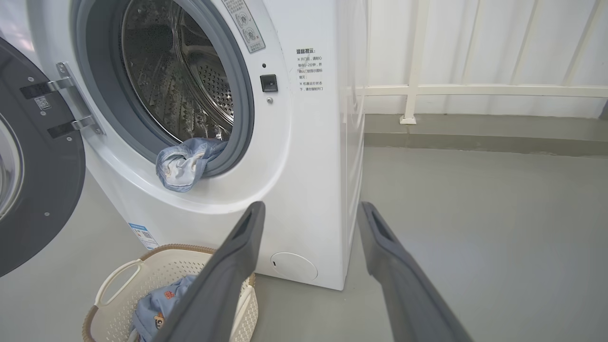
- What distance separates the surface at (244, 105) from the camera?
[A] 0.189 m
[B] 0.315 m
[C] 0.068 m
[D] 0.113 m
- B
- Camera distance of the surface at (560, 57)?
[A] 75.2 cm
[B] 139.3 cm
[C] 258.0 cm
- A
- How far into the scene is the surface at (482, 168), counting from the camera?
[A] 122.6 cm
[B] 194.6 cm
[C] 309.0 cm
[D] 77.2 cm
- D
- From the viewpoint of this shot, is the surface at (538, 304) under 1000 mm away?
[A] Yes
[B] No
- A
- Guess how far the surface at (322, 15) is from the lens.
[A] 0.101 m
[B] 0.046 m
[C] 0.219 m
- C
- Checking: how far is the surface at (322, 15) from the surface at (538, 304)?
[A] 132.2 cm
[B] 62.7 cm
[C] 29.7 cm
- B
